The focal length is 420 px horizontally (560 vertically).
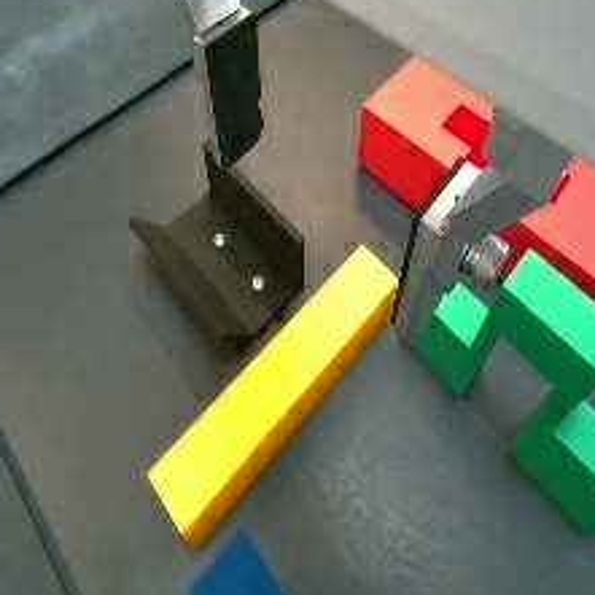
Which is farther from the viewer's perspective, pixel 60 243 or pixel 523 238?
pixel 60 243

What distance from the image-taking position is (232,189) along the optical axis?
0.36 meters

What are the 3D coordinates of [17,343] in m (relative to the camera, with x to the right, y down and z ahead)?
(-0.228, 0.028, 0.337)

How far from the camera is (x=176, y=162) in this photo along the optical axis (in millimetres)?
427

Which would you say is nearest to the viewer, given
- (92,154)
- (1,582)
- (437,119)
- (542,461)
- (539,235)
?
(1,582)

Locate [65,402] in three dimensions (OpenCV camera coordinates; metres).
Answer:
(-0.176, 0.060, 0.315)

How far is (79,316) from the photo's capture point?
1.142 feet

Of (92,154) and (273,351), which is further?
(92,154)

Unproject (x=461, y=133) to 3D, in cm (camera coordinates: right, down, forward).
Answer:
(15.6, -11.7, 40.0)

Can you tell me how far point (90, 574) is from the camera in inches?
10.39

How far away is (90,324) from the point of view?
0.34m

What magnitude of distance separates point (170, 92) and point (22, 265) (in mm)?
212

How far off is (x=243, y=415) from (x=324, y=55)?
0.37 meters

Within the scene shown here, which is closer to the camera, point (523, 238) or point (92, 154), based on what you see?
point (523, 238)

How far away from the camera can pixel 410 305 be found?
0.13 meters

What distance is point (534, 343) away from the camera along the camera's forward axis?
0.782 feet

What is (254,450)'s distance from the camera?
262 millimetres

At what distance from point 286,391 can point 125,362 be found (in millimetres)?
139

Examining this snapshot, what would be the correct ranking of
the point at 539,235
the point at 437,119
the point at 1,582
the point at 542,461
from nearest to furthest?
the point at 1,582 → the point at 542,461 → the point at 539,235 → the point at 437,119

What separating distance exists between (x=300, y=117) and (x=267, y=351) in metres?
0.24

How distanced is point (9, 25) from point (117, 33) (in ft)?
0.33

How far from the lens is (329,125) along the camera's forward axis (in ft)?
1.48

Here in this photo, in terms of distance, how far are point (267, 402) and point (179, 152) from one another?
0.25 metres
